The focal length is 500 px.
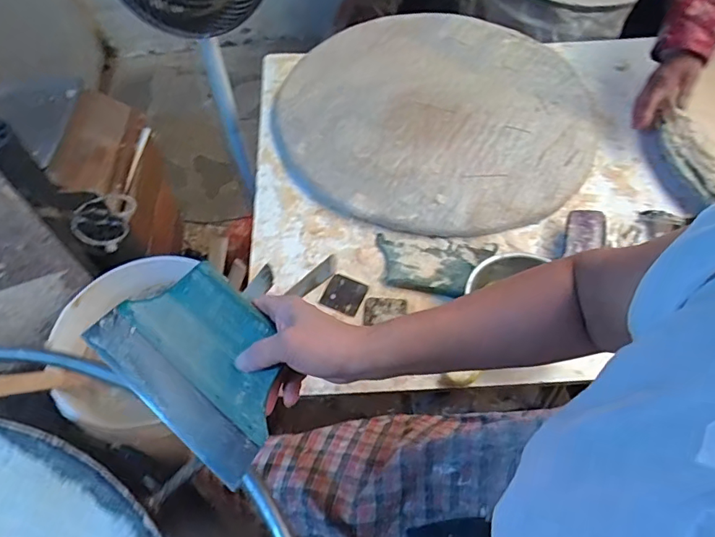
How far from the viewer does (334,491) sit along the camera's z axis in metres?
0.54

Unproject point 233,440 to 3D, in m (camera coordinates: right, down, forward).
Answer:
(-0.104, 0.144, 0.418)

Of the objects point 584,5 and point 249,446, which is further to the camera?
point 584,5

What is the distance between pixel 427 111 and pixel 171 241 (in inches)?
43.63

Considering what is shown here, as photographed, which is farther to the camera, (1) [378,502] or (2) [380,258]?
(2) [380,258]

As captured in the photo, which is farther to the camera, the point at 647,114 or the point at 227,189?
the point at 227,189

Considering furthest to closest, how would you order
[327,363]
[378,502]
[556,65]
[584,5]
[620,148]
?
[584,5] > [556,65] > [620,148] > [378,502] > [327,363]

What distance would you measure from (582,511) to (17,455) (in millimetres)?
498

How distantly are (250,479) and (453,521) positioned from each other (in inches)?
8.47

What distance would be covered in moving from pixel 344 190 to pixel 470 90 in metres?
0.36

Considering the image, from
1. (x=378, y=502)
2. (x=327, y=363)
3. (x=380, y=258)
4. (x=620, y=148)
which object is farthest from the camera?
(x=620, y=148)

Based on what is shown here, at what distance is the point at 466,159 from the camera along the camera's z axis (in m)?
0.90

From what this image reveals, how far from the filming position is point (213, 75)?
1158mm

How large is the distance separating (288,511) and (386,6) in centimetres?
192.8

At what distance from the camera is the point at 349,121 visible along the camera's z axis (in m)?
0.97

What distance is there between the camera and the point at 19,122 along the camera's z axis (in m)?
1.26

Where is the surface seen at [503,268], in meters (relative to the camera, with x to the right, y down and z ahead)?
(0.220, 0.000, 0.746)

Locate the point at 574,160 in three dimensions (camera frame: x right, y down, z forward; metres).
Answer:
(0.394, -0.196, 0.905)

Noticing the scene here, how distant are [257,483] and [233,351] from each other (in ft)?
0.46

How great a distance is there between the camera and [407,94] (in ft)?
3.31

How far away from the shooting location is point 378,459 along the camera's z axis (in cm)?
56.7

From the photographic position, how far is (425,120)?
96.2cm

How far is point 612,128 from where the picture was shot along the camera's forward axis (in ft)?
3.19
